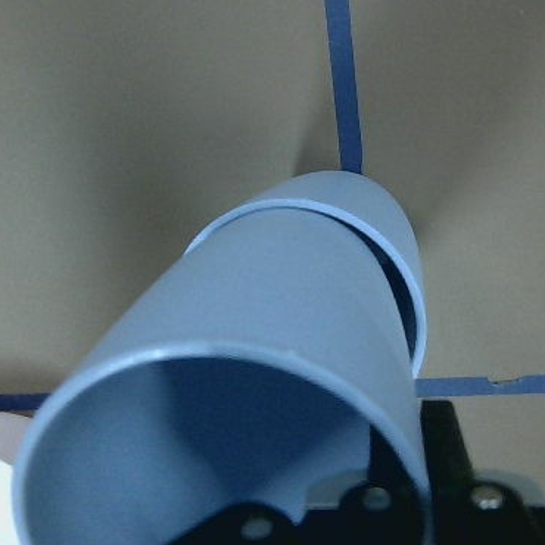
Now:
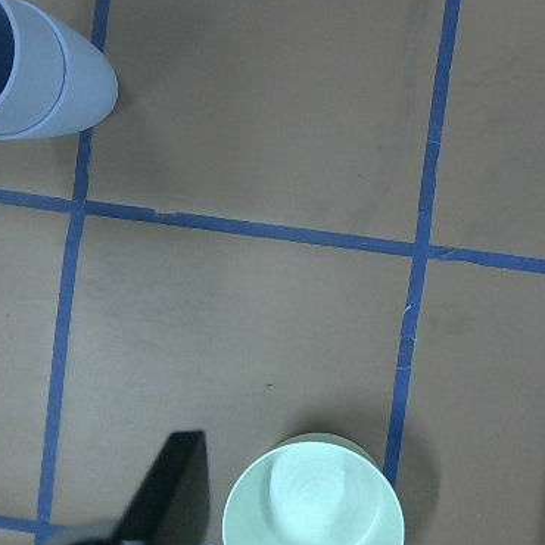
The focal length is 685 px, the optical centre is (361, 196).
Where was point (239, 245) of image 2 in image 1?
out of view
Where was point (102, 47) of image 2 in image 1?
[360, 161]
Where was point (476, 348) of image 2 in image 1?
out of view
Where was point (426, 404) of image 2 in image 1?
out of view
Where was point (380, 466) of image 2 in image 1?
out of view
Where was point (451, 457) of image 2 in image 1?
out of view
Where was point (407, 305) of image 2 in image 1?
out of view
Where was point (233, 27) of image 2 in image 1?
out of view
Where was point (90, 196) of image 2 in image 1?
hidden
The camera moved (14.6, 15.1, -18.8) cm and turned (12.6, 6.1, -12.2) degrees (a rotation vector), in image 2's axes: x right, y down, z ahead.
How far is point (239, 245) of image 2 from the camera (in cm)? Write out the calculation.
Same point in image 1: out of view, so can't triangulate
Depth ≈ 48.4 cm
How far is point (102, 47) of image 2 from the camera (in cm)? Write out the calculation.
Same point in image 1: (360, 161)
Lens distortion: small
Without the rotation = (360, 161) rotated by (-12.6, -6.1, 12.2) degrees = (278, 305)
Parallax in y = 305 − 47 = 258 px
Pixels from centre = 305 − 196 = 109 px
Depth = (focal length × move down − pixels from centre × move ahead) ÷ parallax = (685 × 15.1 − 109 × (-18.8)) ÷ 258 = (10343.5 − (-2049.2)) ÷ 258 = 12392.7 ÷ 258 = 48.0 cm
